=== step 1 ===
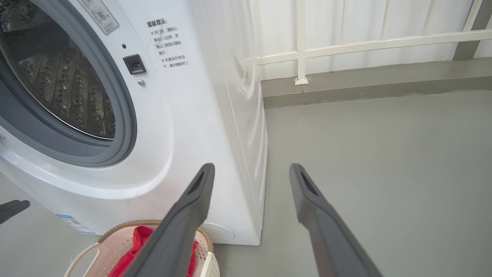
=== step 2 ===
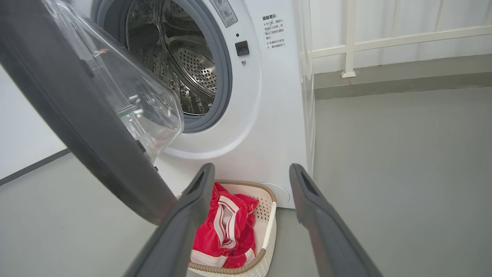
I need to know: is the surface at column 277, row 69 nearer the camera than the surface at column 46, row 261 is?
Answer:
Yes.
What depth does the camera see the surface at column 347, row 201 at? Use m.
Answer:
0.58 metres.
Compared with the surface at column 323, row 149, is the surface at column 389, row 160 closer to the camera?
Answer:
Yes.
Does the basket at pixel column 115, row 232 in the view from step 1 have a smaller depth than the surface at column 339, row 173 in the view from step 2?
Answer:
Yes.
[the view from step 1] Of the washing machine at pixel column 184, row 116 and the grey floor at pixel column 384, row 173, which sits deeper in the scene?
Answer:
The grey floor.
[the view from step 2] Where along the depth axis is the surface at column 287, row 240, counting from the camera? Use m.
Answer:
0.53 metres.
